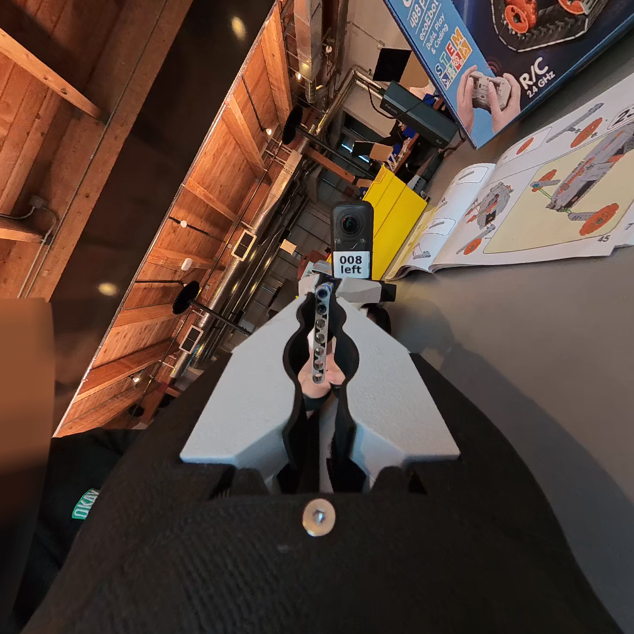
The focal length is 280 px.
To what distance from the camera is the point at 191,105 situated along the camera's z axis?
2709 millimetres

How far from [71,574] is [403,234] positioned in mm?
529

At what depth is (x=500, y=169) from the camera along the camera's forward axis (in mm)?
245

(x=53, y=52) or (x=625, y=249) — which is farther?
(x=53, y=52)

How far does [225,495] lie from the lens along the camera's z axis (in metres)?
0.060

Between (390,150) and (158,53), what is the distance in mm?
2419

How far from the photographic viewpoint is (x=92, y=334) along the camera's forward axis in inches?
120.27

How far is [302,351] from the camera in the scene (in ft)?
0.357

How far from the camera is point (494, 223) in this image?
0.683ft

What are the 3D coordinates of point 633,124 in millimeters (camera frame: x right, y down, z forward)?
(158, -96, 137)

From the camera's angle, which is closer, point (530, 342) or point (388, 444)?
point (388, 444)

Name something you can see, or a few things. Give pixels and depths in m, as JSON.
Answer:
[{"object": "open instruction booklet", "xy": [534, 210], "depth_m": 0.176}, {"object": "grey table", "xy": [534, 385], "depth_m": 0.112}, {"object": "blue toy kit box", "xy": [534, 38], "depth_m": 0.196}, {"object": "yellow bin", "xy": [396, 217], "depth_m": 0.493}]

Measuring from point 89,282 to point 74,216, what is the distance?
24.83 inches

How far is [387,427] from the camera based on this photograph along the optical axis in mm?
69

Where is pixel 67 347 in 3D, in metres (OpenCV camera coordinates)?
(-2.603, 0.329, 3.056)

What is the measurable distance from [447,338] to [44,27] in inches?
141.43

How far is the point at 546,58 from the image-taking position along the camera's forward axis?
197mm

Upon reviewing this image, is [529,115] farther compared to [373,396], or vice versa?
[529,115]
